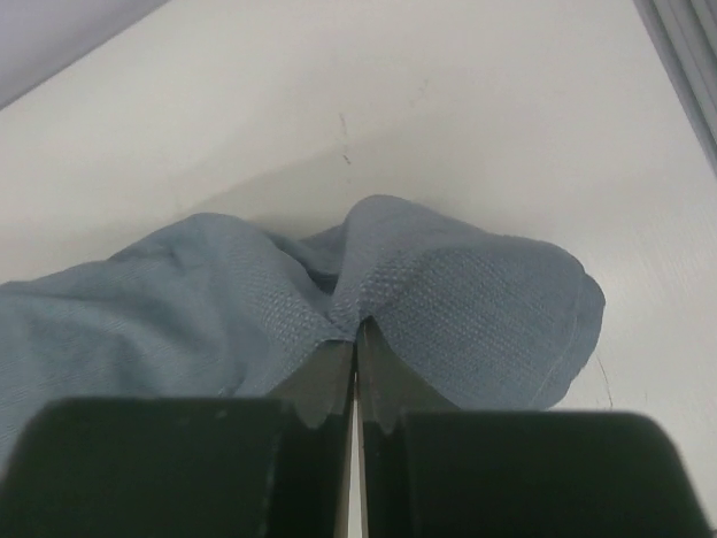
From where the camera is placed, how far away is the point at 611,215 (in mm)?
389

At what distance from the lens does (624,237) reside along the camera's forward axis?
1.263 feet

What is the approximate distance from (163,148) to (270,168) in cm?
15.5

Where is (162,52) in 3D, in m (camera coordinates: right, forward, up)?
(-0.247, 0.563, 0.273)

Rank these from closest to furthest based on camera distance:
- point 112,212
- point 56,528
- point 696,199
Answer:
point 56,528, point 696,199, point 112,212

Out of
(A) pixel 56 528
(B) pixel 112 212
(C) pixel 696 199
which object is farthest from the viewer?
(B) pixel 112 212

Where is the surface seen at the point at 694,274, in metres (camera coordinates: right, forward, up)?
(0.278, 0.367, -0.004)

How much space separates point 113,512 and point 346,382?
0.06 metres

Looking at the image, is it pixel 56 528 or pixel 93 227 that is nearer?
pixel 56 528

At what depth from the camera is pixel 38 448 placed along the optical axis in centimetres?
3.3

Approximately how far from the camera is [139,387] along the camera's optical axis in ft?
1.31

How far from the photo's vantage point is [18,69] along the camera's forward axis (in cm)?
58.8

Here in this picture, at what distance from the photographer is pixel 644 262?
379 millimetres

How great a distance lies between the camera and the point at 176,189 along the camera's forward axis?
53.8cm

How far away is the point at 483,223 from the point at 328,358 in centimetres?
34.8

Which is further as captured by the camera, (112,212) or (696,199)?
(112,212)

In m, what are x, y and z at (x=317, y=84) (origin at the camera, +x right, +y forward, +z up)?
(-0.044, 0.490, 0.201)

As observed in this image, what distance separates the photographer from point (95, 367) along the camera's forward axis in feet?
1.34

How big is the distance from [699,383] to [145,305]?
0.49m

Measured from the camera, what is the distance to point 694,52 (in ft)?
1.25

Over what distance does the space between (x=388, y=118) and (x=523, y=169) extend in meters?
0.14

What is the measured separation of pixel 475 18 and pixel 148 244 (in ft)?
1.29

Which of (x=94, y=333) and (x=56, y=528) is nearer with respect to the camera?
(x=56, y=528)
